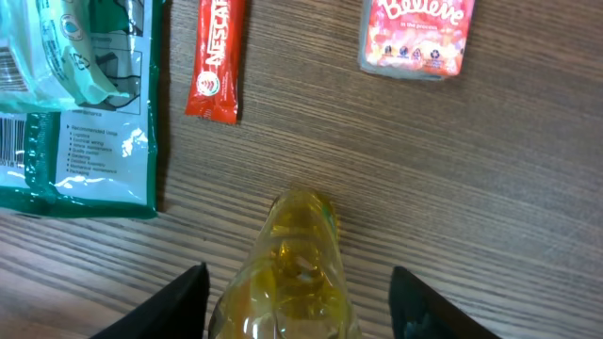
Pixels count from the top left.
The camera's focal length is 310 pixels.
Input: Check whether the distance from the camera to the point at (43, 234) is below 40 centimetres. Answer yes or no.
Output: Yes
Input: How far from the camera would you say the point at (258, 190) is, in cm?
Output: About 20.8 centimetres from the camera.
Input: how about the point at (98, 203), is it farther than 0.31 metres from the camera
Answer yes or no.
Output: No
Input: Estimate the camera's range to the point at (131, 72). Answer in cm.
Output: It's roughly 19.0 centimetres from the lens.
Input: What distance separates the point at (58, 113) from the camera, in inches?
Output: The camera is 7.8 inches from the point at (58, 113).
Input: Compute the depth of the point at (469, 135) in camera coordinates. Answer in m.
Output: Maybe 0.194 metres.
